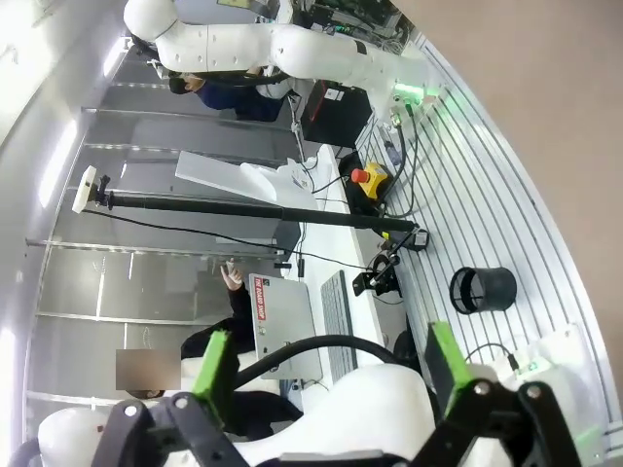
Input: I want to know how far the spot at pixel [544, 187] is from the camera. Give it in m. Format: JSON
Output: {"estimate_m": 0.365}
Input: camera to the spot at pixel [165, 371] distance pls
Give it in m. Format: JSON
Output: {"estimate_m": 1.432}
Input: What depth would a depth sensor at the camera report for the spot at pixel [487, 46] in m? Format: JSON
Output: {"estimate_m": 0.440}
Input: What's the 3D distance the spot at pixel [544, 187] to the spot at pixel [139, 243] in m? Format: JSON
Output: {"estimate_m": 2.894}
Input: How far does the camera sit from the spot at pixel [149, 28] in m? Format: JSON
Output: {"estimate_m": 0.552}
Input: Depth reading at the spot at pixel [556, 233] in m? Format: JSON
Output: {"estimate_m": 0.473}
